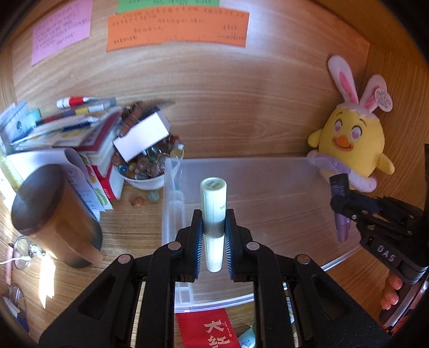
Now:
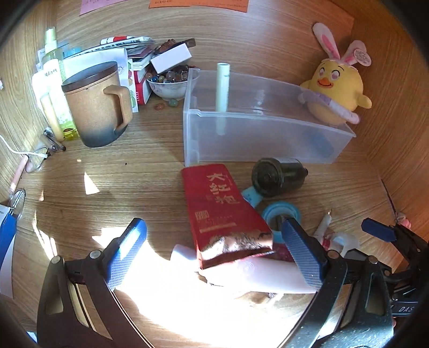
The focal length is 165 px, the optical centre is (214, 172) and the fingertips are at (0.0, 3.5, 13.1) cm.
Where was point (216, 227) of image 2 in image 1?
out of view
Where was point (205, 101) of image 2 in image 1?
[191, 198]
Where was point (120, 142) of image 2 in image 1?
[99, 265]
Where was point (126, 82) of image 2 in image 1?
[86, 184]
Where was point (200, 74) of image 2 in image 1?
[181, 164]
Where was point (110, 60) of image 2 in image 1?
[55, 164]
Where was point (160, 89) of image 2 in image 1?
[133, 184]
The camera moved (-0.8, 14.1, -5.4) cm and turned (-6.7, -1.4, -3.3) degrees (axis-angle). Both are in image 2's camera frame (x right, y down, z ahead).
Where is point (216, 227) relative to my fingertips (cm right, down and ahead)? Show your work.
Same point in image 1: out of view, so can't triangulate
Depth ≈ 11.3 cm
Right of the camera = (x - centre x) · depth / focal length = (216 - 214) · 11.3 / 165 = 0.1 cm
Down from the camera = (y - centre y) · depth / focal length = (227 - 172) · 11.3 / 165 = 3.8 cm
Offset = (right, down, depth) - fingertips = (0.1, 3.8, 11.3) - (0.0, 3.5, 13.1) = (0.1, 0.3, -1.8) cm
Between the fingers? yes
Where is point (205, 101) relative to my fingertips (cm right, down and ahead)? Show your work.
Same point in image 1: (191, 198)
Lens distortion: too large to triangulate
Depth ≈ 29.8 cm
Right of the camera ≈ -1.8 cm
Down from the camera ≈ -13.9 cm
Offset = (right, down, depth) - fingertips = (-1.8, -13.9, 29.8) - (0.0, 3.5, 13.1) = (-1.8, -17.4, 16.7) cm
Between the fingers? no
